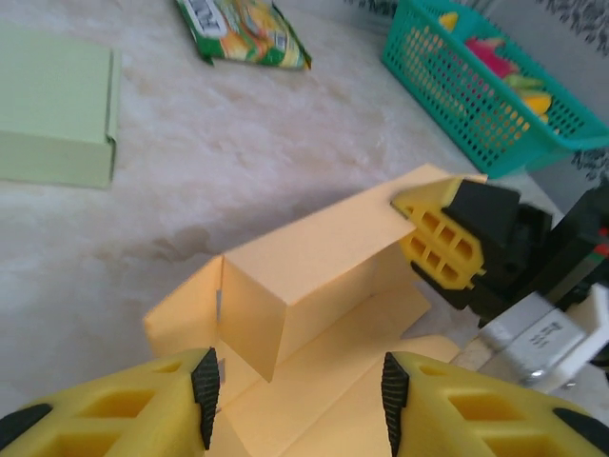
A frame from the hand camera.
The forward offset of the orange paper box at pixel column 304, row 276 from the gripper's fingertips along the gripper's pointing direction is 0.062 m.
